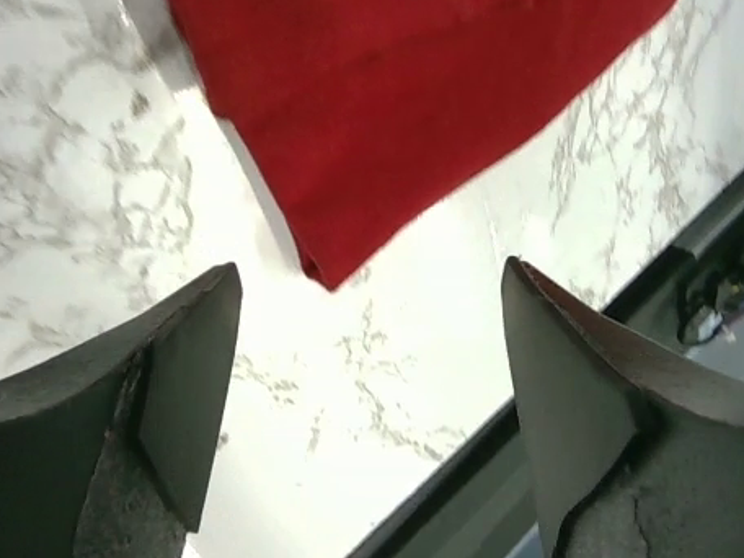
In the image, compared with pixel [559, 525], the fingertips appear higher.
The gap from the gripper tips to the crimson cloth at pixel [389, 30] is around 10.5 cm.
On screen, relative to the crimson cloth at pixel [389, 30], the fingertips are lower.
